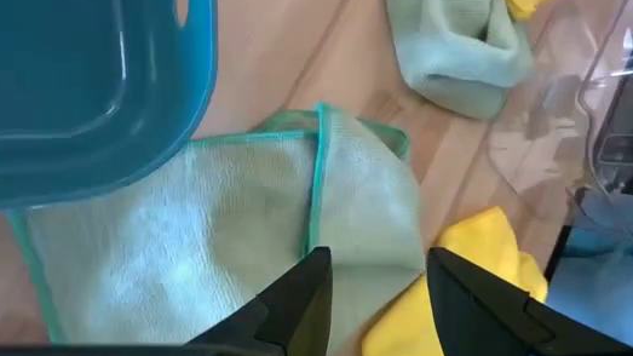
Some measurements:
measured depth of the spot at x=322, y=13 ... 0.298 m
d_depth(the spot at x=481, y=155, the spot at x=315, y=311) ... 0.312 m
direct distance the spot at x=245, y=61–the spot at x=421, y=217 ... 0.204 m
